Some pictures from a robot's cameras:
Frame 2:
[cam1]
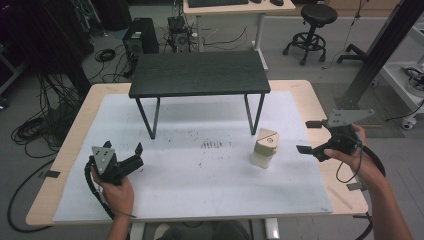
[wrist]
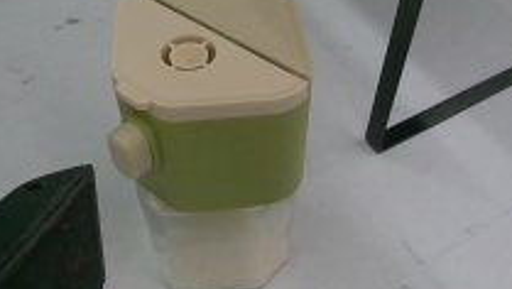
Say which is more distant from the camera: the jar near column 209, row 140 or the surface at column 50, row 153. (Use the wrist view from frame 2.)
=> surface at column 50, row 153
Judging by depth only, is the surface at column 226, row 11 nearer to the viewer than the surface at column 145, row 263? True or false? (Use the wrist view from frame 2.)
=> True
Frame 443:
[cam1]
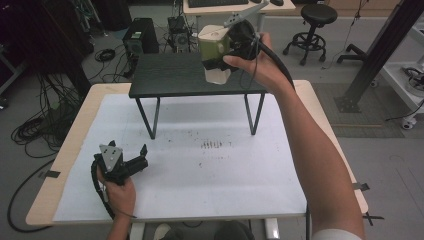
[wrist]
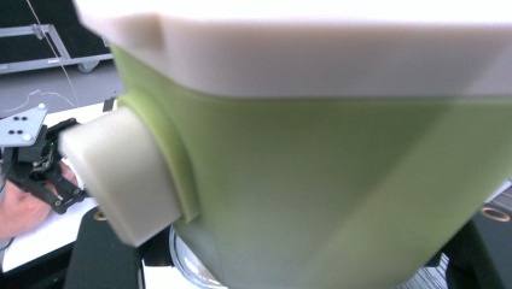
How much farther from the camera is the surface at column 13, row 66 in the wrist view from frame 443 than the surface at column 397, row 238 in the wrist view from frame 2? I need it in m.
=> 1.305
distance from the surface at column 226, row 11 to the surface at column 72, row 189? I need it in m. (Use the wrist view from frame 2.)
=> 0.102
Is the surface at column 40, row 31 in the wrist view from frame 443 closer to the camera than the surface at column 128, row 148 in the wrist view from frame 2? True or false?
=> False
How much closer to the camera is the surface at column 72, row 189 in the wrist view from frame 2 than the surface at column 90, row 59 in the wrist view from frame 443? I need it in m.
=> 1.576
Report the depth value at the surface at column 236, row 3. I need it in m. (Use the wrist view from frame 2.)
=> 0.178
